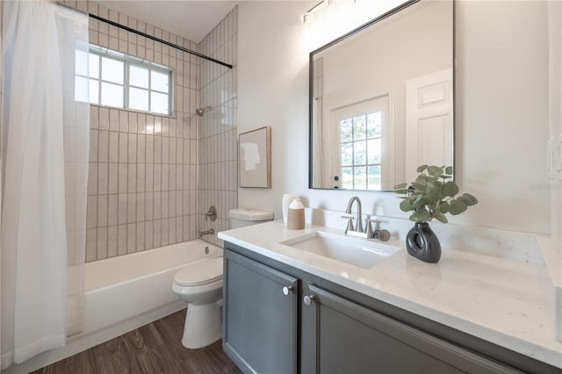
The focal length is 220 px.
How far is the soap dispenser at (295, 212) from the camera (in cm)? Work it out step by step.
Opposite edges: (296, 197), (296, 230)
Real size ≈ 19.4 cm
Apparent size = 230 − 197 = 33 px
Distance = focal length × real size / apparent size = 220 × 19.4 / 33 = 129.3 cm
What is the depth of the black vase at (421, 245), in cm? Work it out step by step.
Opposite edges: (425, 222), (425, 262)
Real size ≈ 14.7 cm
Apparent size = 262 − 222 = 40 px
Distance = focal length × real size / apparent size = 220 × 14.7 / 40 = 80.8 cm
